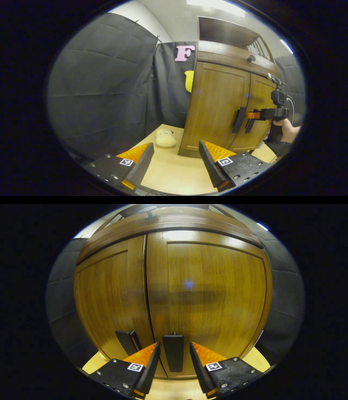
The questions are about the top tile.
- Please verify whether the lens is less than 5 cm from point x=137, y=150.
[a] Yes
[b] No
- b
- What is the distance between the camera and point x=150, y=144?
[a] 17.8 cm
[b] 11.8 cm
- b
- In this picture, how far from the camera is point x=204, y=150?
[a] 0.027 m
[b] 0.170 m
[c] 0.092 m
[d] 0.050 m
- c
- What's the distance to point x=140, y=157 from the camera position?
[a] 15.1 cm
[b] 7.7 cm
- b
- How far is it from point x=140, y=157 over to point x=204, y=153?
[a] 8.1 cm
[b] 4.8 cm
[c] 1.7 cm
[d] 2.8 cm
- a
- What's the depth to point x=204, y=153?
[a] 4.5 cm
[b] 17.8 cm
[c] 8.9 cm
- c
